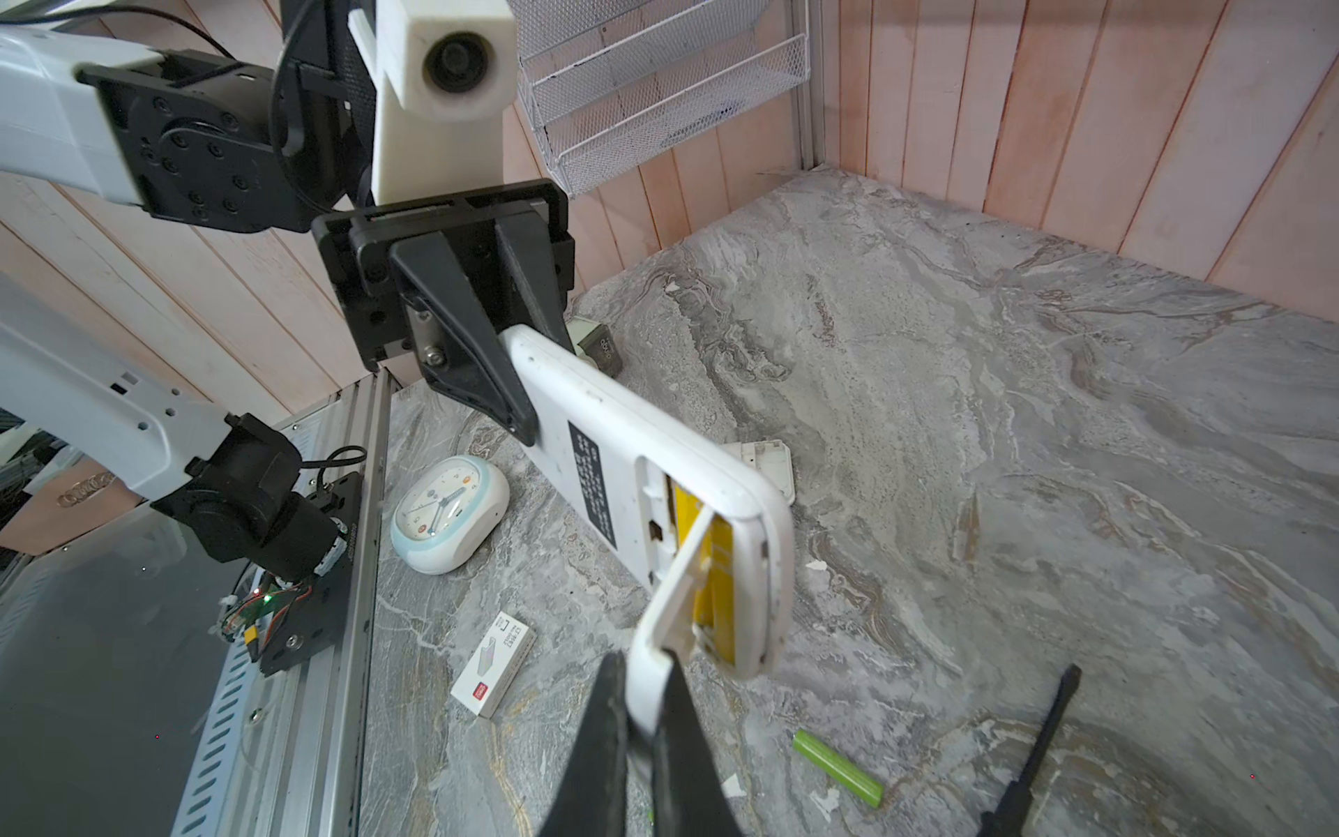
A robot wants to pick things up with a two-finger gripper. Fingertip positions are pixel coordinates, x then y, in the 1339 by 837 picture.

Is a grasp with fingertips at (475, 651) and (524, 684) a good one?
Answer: Yes

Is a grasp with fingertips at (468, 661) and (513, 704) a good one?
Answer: Yes

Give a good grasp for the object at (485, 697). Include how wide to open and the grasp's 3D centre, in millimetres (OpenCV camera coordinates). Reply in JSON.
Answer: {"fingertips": [[456, 736], [534, 605]], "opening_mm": 88, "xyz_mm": [-97, 170, 330]}

